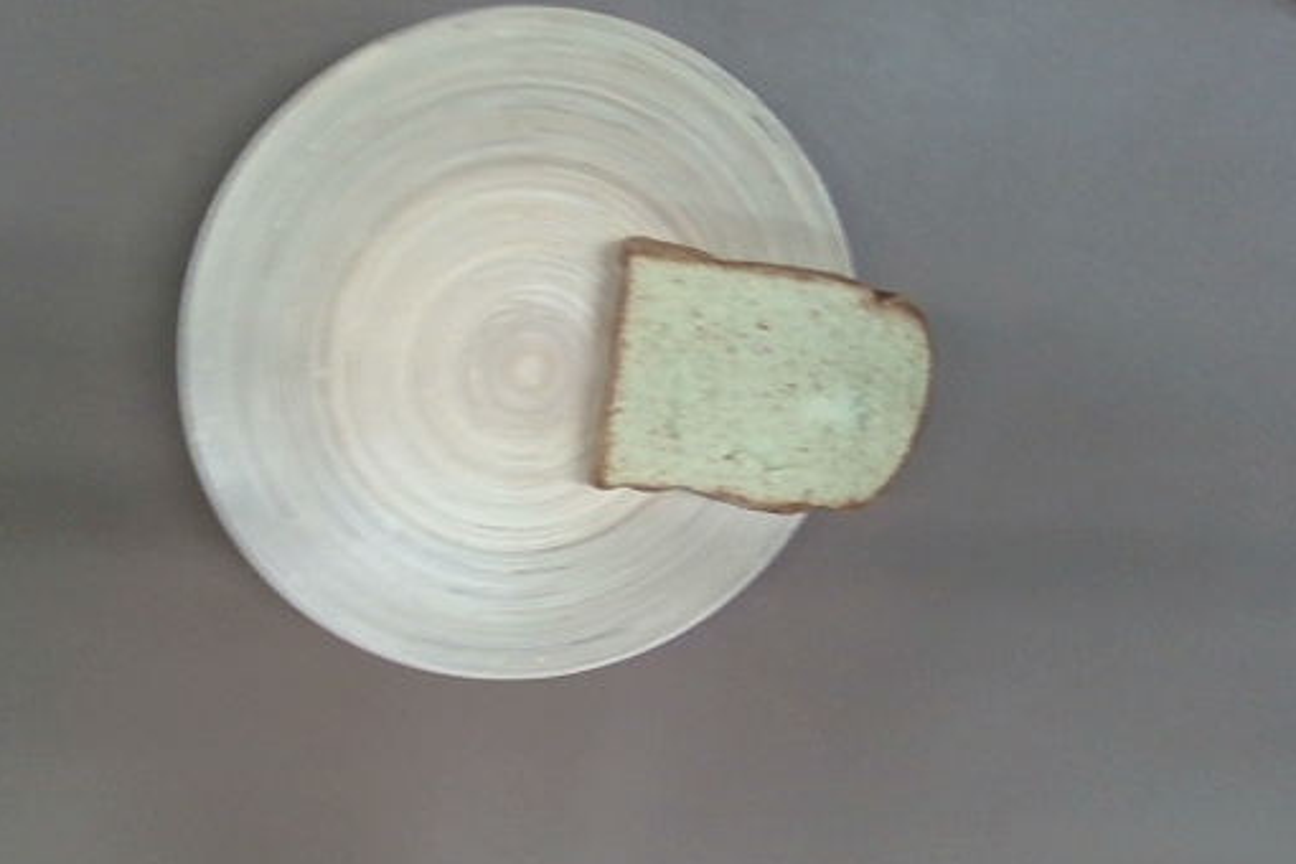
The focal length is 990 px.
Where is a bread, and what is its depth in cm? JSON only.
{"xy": [771, 384], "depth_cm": 44.2}
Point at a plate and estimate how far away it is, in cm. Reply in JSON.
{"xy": [397, 290], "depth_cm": 44.4}
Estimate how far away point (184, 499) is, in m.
0.481
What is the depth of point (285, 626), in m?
0.515
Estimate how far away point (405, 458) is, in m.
0.472
